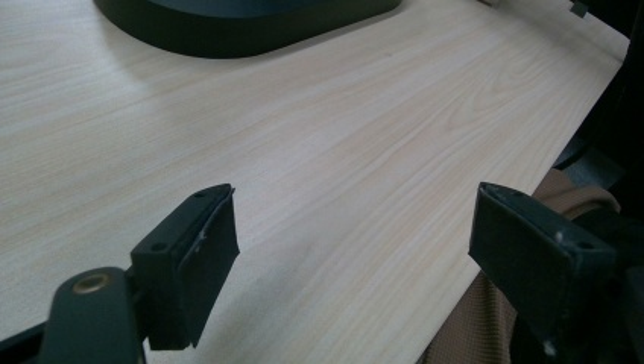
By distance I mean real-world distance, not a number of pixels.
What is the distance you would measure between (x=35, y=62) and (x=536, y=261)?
0.789ft

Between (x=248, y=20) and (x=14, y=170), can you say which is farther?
(x=248, y=20)

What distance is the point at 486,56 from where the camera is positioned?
1.029 ft

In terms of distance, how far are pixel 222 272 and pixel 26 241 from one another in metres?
0.100

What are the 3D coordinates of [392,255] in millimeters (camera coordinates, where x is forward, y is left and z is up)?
(170, -36, -38)

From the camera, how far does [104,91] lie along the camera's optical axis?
17.8cm

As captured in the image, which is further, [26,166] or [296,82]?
[296,82]

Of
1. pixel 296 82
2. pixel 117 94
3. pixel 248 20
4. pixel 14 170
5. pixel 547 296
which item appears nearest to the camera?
pixel 547 296

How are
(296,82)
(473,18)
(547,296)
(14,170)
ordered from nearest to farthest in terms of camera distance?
(547,296) < (14,170) < (296,82) < (473,18)

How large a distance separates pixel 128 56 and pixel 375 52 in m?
0.177

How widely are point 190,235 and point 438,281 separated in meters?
0.137

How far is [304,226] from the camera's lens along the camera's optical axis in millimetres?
166

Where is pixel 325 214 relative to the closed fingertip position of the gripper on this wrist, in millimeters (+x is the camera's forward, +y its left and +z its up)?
(60, 8, -10)

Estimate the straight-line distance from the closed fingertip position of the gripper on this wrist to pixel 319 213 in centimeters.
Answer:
6.1

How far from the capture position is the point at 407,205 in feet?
0.624

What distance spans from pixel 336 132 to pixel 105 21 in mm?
161

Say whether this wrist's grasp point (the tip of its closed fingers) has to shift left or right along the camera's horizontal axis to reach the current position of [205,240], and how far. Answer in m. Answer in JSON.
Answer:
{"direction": "left", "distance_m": 0.037}

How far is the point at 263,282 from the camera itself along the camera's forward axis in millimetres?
146

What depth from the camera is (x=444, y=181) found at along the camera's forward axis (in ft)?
0.684

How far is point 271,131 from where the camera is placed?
19.4 cm

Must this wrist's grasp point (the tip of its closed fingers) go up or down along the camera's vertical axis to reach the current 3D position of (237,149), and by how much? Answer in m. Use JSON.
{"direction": "up", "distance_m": 0.025}

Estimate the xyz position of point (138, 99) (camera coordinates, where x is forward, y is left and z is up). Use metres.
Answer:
(0.181, 0.101, 0.046)

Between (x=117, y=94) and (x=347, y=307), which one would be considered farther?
(x=117, y=94)

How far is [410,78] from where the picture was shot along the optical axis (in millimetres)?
260

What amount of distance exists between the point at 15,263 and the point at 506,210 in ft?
0.562

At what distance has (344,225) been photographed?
0.172 meters

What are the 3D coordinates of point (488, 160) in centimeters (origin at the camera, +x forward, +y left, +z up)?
(23.2, -11.7, 1.6)
